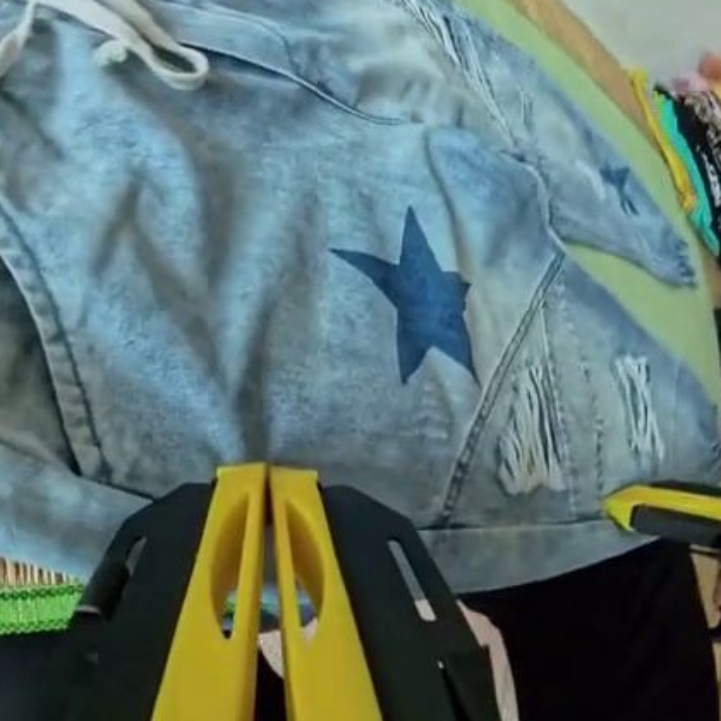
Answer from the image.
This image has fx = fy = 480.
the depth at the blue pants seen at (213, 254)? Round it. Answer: about 19 cm
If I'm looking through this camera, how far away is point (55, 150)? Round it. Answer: about 16 cm
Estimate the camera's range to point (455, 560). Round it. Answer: about 22 cm
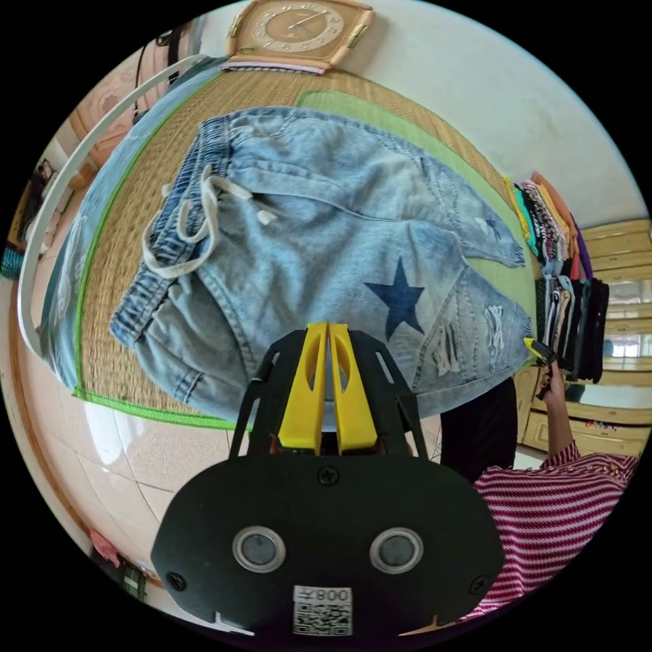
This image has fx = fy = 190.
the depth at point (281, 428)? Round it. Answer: about 6 cm
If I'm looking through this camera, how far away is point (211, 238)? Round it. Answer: about 15 cm
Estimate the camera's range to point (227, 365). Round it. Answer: about 15 cm
